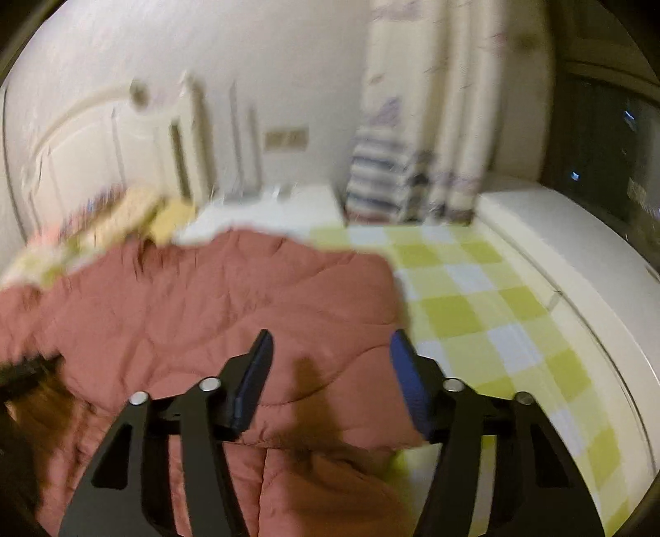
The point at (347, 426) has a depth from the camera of 13 cm.
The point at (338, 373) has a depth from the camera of 15 cm.
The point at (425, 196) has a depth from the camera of 59 cm.
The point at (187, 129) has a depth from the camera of 77 cm.
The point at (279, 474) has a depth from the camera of 11 cm.
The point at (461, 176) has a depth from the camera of 36 cm.
